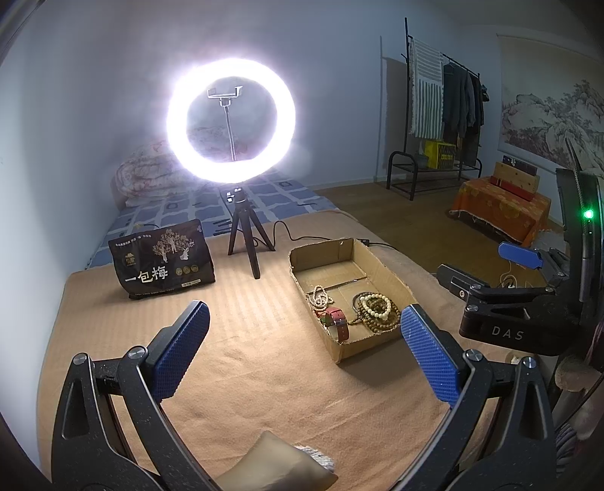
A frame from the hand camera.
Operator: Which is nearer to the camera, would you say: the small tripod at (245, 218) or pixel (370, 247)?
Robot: small tripod at (245, 218)
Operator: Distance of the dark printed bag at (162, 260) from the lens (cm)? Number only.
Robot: 45.1
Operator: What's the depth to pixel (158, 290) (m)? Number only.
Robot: 0.456
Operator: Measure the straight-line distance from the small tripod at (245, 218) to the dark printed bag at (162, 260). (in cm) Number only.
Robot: 21.3
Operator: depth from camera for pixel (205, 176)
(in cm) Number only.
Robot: 43.7
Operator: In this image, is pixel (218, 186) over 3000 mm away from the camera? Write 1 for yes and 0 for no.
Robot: 0
